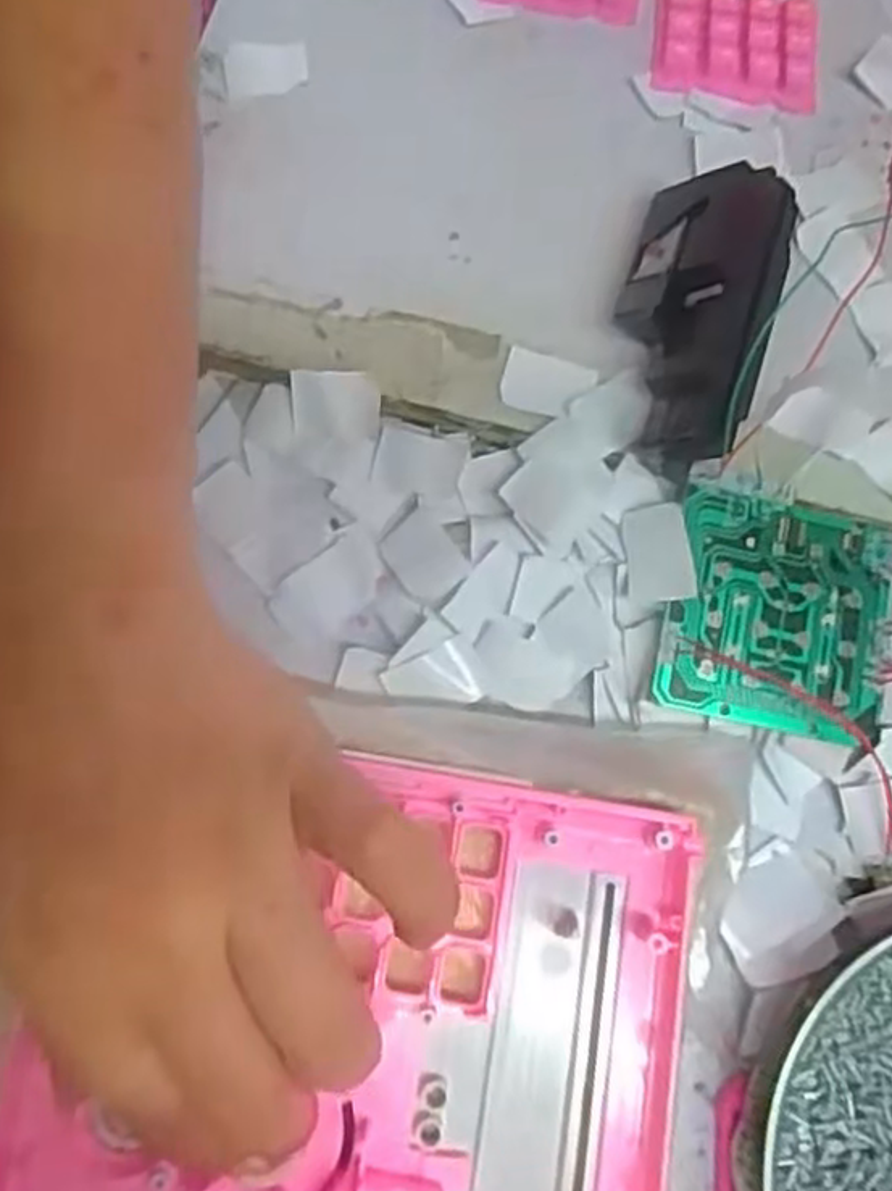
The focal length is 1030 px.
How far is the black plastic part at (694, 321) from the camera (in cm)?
31.9
